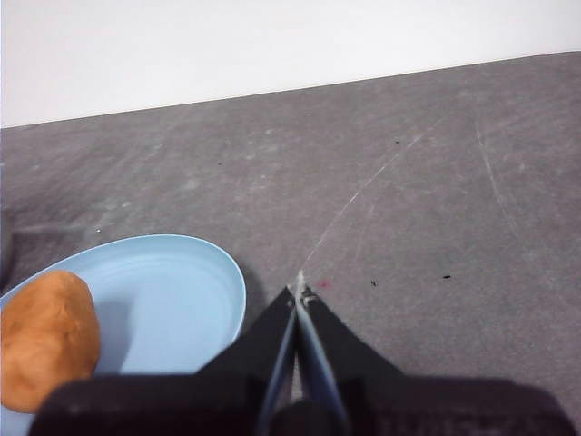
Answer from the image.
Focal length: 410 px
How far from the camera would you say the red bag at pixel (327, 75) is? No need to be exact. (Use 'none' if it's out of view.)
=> none
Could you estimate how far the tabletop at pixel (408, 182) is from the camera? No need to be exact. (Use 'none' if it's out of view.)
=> 42 cm
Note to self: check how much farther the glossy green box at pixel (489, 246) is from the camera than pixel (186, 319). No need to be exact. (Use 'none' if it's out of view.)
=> none
